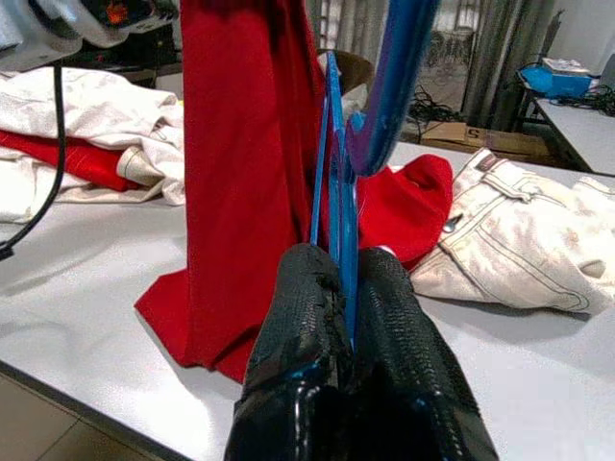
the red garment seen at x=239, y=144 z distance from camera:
24.0 cm
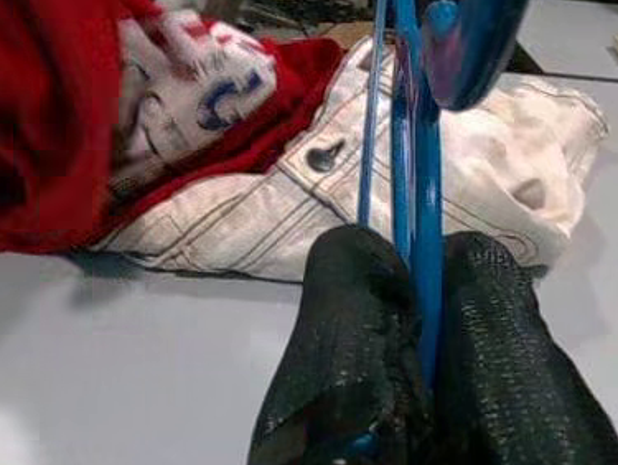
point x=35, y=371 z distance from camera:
32.2 cm
